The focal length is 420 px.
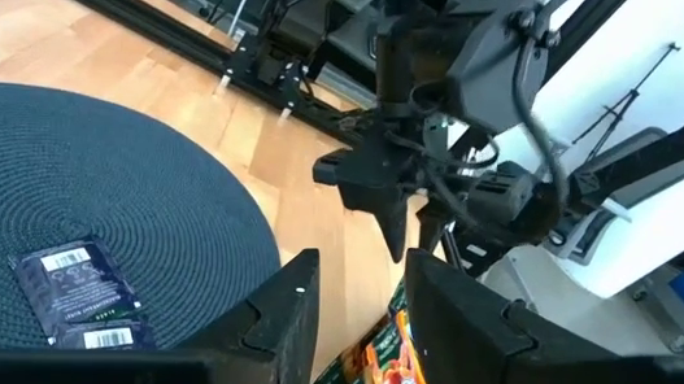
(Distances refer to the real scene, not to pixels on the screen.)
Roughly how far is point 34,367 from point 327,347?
1.302 feet

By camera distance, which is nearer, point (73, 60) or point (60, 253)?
point (60, 253)

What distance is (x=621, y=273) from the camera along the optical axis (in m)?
3.354

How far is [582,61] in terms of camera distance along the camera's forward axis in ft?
10.576

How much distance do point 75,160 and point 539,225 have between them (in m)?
0.824

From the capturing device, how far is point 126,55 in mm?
565

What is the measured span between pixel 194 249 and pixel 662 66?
12.929ft

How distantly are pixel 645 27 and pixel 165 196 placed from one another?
12.239 ft

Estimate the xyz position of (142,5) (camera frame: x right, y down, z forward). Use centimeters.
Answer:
(-32.3, -30.0, 66.1)

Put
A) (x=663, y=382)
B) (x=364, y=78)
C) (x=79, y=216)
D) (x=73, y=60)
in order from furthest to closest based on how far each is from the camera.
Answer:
(x=364, y=78) > (x=73, y=60) > (x=79, y=216) > (x=663, y=382)

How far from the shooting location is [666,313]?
3541mm

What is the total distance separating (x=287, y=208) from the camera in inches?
20.65

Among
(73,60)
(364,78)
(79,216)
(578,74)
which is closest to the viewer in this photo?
(79,216)

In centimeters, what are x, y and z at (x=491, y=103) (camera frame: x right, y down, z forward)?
(8.9, -5.3, 25.4)

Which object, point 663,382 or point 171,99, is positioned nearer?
point 663,382

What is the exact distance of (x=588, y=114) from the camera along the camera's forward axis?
3547mm

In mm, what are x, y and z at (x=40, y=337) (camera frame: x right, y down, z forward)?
(-203, 98, 271)

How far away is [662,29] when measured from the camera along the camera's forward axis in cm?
307.0

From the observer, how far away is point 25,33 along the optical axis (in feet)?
1.573

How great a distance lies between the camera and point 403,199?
11.98 inches

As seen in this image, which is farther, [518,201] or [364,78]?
[364,78]

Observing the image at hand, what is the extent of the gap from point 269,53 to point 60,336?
1.665 feet

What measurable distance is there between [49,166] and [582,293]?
3656 millimetres
